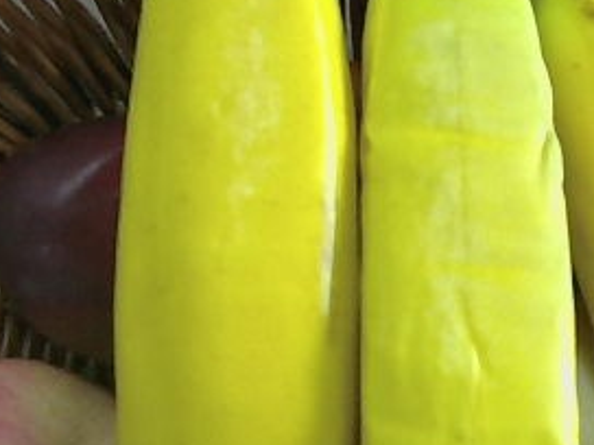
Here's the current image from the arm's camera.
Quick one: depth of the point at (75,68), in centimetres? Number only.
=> 24.0
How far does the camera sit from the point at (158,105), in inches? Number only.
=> 6.3
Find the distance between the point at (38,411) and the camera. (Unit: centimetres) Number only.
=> 20.4
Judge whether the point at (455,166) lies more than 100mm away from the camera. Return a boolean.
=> true
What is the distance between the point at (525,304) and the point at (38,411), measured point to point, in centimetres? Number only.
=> 10.6
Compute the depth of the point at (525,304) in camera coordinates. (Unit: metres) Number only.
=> 0.142
